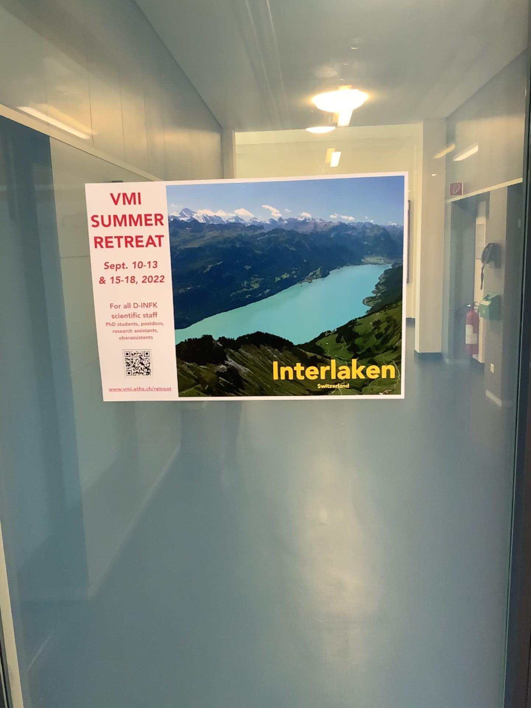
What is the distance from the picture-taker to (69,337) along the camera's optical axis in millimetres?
2570

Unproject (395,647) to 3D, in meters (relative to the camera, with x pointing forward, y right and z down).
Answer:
(2.39, 0.53, 1.22)

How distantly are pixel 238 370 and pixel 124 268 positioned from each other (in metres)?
0.21

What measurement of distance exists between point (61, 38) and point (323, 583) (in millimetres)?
2760

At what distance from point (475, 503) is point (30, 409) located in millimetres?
2610

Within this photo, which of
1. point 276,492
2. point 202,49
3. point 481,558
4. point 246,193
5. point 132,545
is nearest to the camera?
point 246,193

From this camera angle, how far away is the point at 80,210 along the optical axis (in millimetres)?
2570

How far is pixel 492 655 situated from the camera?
2.37 m

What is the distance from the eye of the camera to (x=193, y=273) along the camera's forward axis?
2.60 ft

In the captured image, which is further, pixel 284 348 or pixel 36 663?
pixel 36 663

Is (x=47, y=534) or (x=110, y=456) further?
(x=110, y=456)

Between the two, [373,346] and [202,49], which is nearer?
[373,346]

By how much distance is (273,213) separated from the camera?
0.78 meters

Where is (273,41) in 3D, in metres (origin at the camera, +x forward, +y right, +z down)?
(4.47, 0.07, -2.31)

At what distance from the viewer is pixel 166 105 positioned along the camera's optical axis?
4570 mm

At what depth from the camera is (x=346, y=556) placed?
10.2ft

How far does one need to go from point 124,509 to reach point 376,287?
9.31 ft

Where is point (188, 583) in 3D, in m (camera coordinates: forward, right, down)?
(2.88, -0.37, 1.16)

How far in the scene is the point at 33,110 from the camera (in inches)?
90.8

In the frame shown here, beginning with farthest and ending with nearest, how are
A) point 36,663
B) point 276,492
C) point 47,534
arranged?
point 276,492, point 47,534, point 36,663

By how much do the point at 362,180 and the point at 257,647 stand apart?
2.20 metres

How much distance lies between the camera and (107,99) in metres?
3.16

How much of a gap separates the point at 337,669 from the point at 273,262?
2032mm
